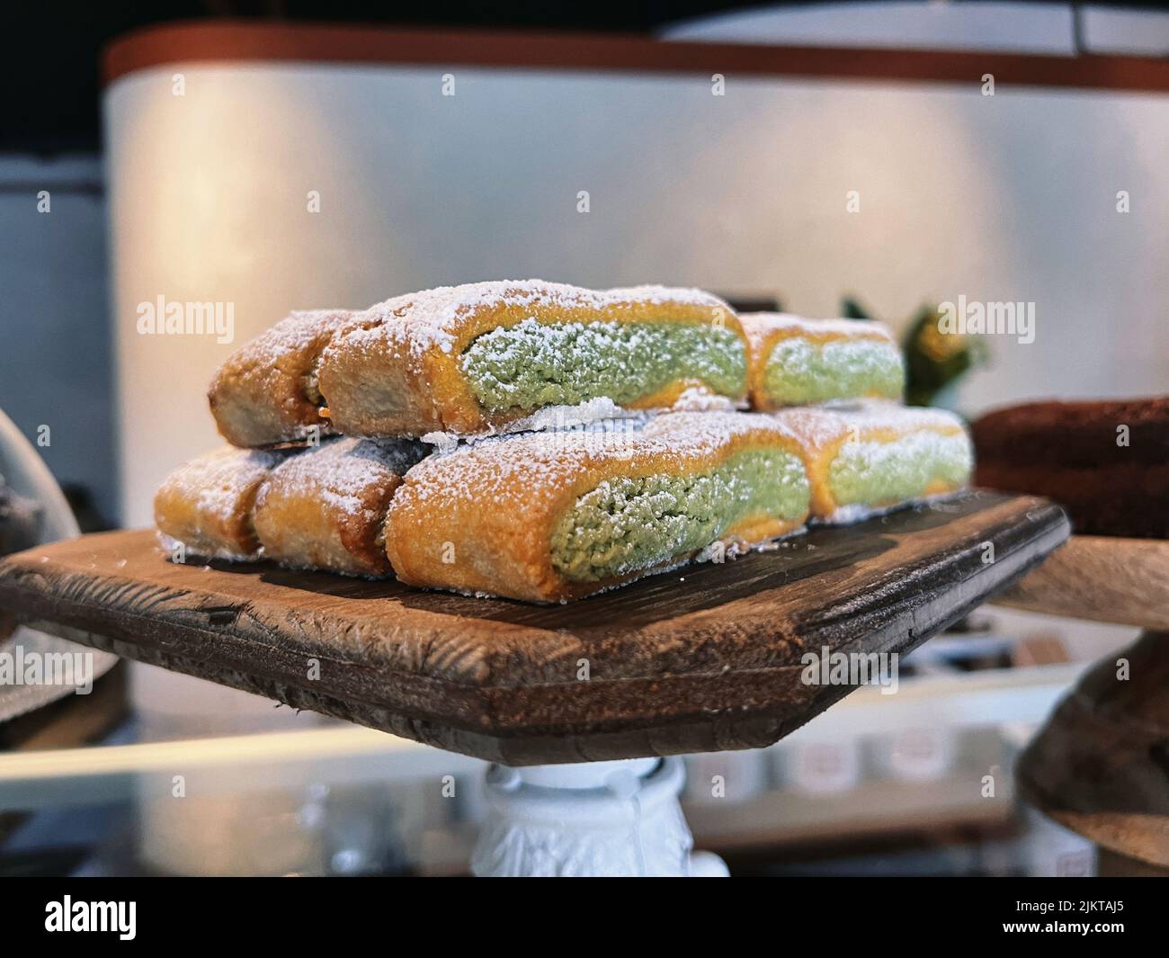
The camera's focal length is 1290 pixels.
Seen from the camera, the white ceramic pedestal stand lies at a depth of 0.34 m.
Measured in 3D, the distance from the pastry roll at (593, 503) to the white ceramic pedestal stand at (588, 821) is 0.10 m.
Measured end to end, the pastry roll at (593, 503) is approximately 0.10 m.
The depth of the pastry roll at (593, 503) is 0.29 m.
